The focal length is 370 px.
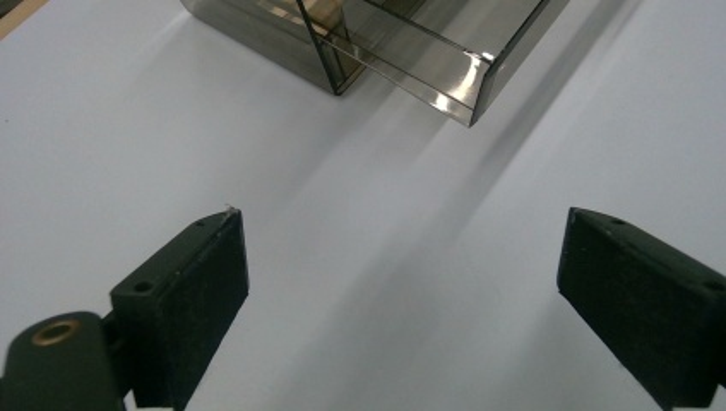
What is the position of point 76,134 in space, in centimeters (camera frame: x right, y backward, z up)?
(-17.3, -22.1, 4.3)

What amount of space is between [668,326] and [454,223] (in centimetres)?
9.4

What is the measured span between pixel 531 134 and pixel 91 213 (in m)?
0.226

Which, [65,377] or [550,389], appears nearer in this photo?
[65,377]

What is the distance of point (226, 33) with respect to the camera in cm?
22.4

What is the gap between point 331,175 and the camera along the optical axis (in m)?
0.178

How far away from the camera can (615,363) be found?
128mm

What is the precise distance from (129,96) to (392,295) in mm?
200

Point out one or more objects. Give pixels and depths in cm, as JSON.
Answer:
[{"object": "box", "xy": [386, 43], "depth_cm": 14.2}]

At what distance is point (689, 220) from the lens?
0.141 meters

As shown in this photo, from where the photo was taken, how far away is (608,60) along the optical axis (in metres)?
0.173

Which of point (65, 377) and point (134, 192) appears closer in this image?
point (65, 377)

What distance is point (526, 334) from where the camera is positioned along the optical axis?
137 mm

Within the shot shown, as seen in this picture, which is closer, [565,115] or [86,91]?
[565,115]

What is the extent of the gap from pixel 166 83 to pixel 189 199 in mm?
85

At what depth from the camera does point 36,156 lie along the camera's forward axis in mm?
220

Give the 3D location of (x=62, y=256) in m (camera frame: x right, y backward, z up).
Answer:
(-0.155, -0.190, -0.026)

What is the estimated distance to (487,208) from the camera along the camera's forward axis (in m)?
0.158
